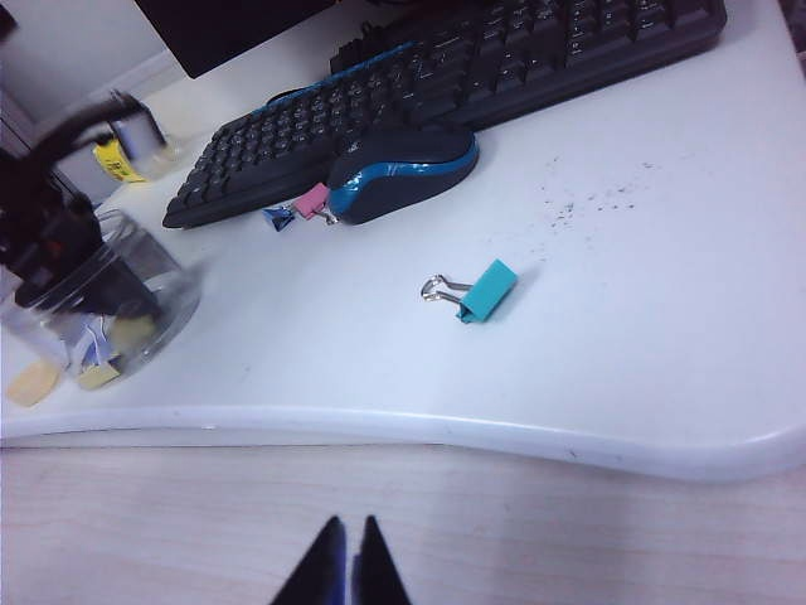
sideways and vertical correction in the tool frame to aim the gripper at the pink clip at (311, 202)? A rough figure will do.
left by 7 cm, down by 7 cm
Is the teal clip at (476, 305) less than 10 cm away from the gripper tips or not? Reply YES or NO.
NO
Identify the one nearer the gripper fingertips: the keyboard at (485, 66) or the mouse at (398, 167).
the mouse
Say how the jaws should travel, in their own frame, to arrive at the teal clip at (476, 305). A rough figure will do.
right by 3 cm, down by 4 cm, forward by 13 cm
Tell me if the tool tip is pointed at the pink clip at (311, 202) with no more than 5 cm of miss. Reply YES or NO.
NO
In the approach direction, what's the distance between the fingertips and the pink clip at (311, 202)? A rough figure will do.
32 cm
